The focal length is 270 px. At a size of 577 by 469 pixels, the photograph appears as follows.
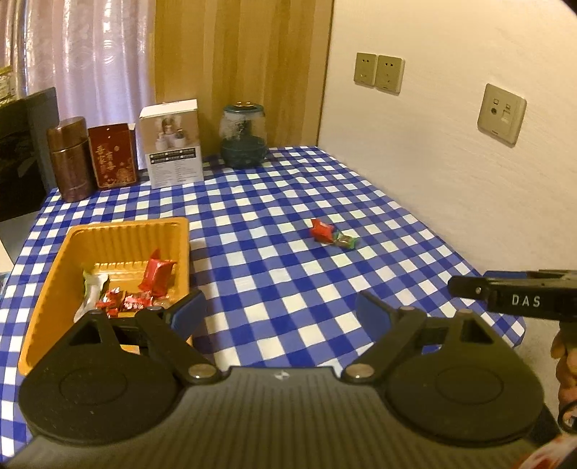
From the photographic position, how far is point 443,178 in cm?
47.3

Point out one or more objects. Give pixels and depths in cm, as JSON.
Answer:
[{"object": "brown canister", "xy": [70, 159], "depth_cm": 47.6}, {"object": "orange tray", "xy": [126, 235], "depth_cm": 38.1}, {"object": "white box", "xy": [173, 144], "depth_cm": 55.5}, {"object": "small green wrapped candy", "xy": [346, 241], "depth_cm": 46.1}, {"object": "red snack packet", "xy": [322, 230], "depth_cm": 46.3}, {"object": "red tin", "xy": [114, 155], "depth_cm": 53.7}]

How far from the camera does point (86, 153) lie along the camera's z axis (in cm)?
51.0

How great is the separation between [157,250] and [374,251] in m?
0.36

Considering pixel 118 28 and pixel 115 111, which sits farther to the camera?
pixel 115 111

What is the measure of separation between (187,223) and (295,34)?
24.54 inches

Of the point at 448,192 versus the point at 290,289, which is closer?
the point at 290,289

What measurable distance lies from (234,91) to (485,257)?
72.7cm

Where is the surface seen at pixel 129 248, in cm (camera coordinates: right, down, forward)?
(-24.7, 3.3, 39.1)

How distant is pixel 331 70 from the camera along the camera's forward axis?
2.350 ft

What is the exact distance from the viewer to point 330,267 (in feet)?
1.39

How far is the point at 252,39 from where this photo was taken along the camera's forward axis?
596mm

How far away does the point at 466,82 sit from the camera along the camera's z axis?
0.36 m

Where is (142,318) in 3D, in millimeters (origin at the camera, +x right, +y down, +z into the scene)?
(-50, 32, 84)

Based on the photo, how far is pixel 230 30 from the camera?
1.831ft

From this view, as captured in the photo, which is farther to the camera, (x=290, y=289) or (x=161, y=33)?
(x=161, y=33)

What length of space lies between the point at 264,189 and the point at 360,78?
1.301ft

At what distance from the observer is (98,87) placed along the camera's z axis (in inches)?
42.34
